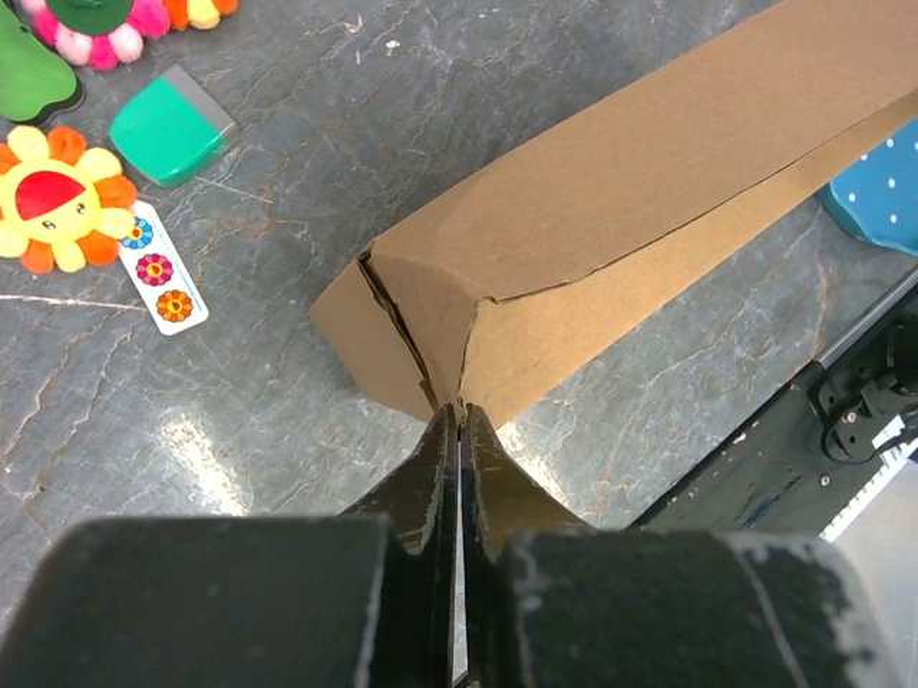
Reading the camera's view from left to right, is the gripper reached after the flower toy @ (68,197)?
yes
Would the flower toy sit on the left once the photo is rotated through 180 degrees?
no
